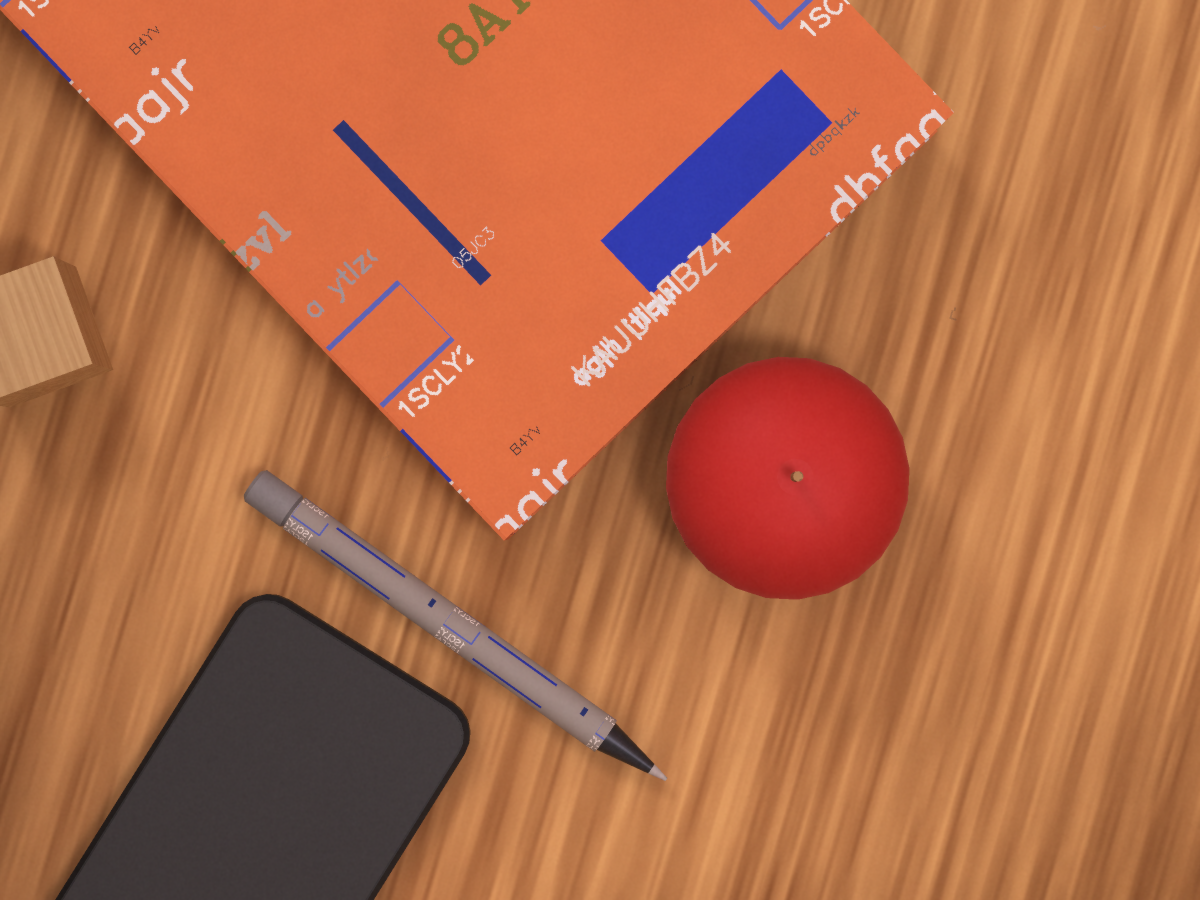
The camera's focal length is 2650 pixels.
**I want to know how far the pen at (444,620) is from the camera. Tell me briefly.**
711 millimeters, roughly.

**Point (756,743) from the pen at (444,620), distance? Tell me briefly.**
Straight line: 91 millimeters.

**What's the z-distance of point (1004,306) from the camera? Tell me briefly.**
Estimated at 723 millimeters.

